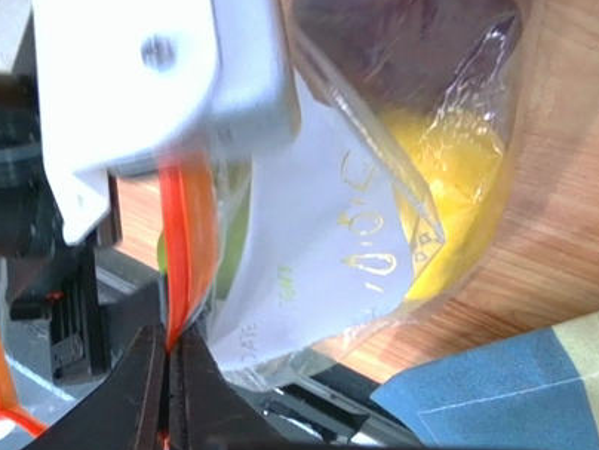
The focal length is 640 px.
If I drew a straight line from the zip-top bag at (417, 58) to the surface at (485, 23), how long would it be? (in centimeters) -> 3.0
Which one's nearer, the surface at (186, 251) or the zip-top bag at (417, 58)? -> surface at (186, 251)
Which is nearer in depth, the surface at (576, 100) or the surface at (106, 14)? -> surface at (106, 14)
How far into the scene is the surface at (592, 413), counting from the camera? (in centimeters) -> 24.1
